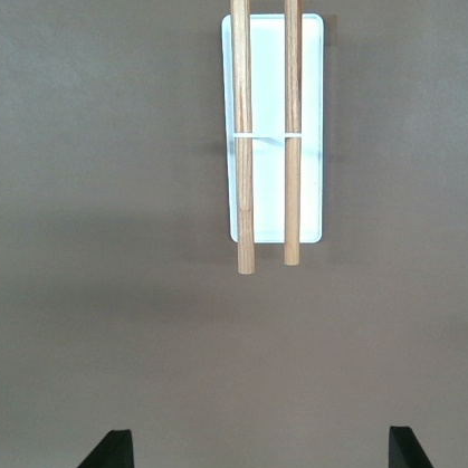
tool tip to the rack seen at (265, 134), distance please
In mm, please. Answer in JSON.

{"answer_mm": 351}

